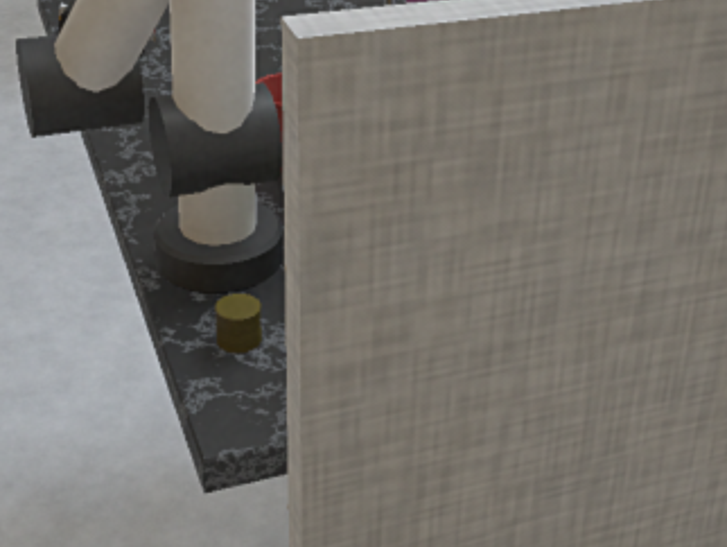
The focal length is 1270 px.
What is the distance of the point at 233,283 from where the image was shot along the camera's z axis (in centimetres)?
102.5

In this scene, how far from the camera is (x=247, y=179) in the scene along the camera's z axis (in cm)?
100.2

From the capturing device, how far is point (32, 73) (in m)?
0.992

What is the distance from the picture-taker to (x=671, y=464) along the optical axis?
61.5 cm

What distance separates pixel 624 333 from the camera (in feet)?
1.825

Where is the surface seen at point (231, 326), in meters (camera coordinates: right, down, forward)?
(-0.097, 0.039, 0.953)

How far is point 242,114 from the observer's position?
97.3 centimetres

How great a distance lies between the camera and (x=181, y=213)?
1031 millimetres

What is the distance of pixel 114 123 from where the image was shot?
1038 mm

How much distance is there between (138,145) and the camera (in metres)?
1.241

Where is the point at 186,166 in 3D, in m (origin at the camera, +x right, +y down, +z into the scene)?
(-0.134, -0.081, 0.969)
